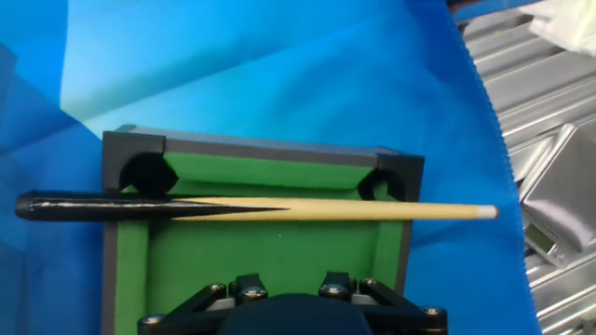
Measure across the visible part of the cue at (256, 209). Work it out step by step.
Physical span ≈ 1.6 cm
Edges: (256, 197), (256, 221)
Apparent span = 221 - 197 = 24 px
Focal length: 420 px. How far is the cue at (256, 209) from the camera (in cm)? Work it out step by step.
Depth = focal length * physical span / apparent span = 420 * 1.6 / 24 = 28.0 cm
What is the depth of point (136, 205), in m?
0.28
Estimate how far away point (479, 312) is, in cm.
45.3
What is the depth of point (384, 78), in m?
0.39
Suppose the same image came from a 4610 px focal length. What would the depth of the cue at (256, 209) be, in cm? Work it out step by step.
Depth = focal length * physical span / apparent span = 4610 * 1.6 / 24 = 307.3 cm
